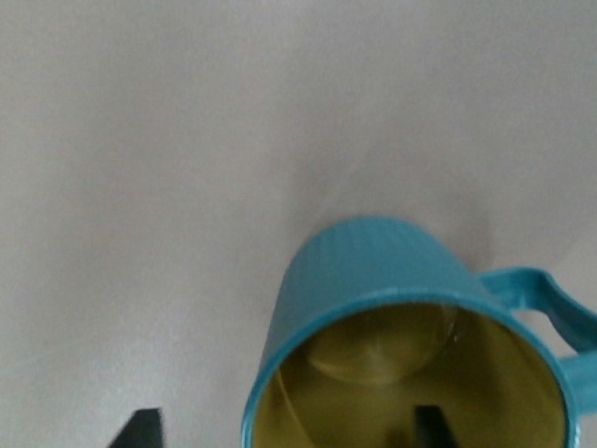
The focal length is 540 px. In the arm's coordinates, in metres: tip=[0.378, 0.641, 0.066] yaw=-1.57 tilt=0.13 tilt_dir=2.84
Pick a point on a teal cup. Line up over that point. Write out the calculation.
Teal cup: pixel (362, 269)
Going straight down, the gripper lands at: (287, 424)
Offset right in the picture ≈ 0.022 m
Offset up in the picture ≈ 0.050 m
Picture right, in the arm's axes = (cos(yaw), sin(yaw)) = (cos(-1.57), sin(-1.57)) = (0.001, -1.000)
Picture up, in the arm's axes = (-sin(yaw), cos(yaw)) = (1.000, 0.001)
Move = offset right * picture right + offset up * picture up = 0.022 * (0.001, -1.000) + 0.050 * (1.000, 0.001) = (0.050, -0.022) m
New position = tip + move = (0.378, 0.641) + (0.050, -0.022) = (0.428, 0.619) m
Length of the move = sqrt(0.050^2 + (-0.022)^2) = 0.055 m
Lined up to begin with (within 0.02 m)? 0.055 >= 0.02, so no
